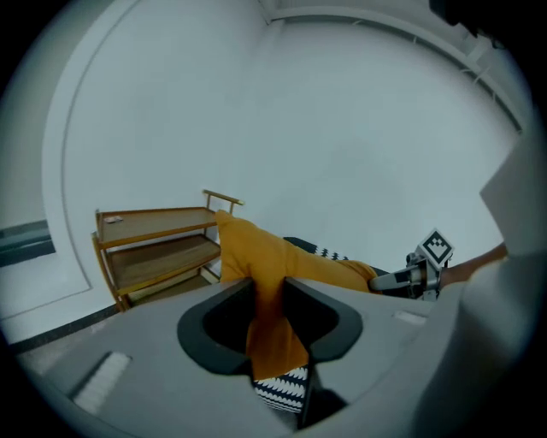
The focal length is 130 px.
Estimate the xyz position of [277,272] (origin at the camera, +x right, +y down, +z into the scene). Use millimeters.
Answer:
(5, 49, 113)

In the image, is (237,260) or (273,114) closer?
(237,260)

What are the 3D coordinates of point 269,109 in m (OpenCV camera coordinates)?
(-0.016, -0.803, 0.779)

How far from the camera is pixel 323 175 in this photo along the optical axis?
737mm

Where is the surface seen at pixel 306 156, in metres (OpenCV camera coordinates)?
(0.217, -0.389, 0.754)

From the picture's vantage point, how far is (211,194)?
85.1cm

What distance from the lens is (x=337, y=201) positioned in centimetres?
73.0

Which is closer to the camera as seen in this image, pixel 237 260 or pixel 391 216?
pixel 237 260

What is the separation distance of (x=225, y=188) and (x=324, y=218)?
77.9 centimetres

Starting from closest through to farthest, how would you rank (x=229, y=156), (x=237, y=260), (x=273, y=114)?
1. (x=237, y=260)
2. (x=273, y=114)
3. (x=229, y=156)

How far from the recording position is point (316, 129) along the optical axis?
27.62 inches

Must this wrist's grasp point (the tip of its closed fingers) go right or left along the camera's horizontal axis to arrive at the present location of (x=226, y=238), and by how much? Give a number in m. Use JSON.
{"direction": "left", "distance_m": 0.053}

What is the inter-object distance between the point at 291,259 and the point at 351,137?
0.876 meters

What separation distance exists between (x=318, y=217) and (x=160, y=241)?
1.018 m

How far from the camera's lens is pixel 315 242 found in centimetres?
81.4

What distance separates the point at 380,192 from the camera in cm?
62.7

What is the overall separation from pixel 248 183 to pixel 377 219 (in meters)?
0.894

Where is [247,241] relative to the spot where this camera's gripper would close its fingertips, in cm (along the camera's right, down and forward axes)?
(-3.2, -3.1, 1.3)

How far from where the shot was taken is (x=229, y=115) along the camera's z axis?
0.806 m

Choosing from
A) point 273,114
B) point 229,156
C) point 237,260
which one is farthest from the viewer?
point 229,156

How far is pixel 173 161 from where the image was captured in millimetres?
605

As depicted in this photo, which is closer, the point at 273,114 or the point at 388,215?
the point at 388,215

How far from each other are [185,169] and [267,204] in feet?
1.938

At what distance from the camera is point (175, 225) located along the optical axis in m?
0.497

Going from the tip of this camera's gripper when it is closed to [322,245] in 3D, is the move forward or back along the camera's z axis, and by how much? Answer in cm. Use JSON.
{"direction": "forward", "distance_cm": 68.9}

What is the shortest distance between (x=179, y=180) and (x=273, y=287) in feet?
2.826

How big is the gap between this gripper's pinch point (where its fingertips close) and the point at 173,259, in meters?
0.761
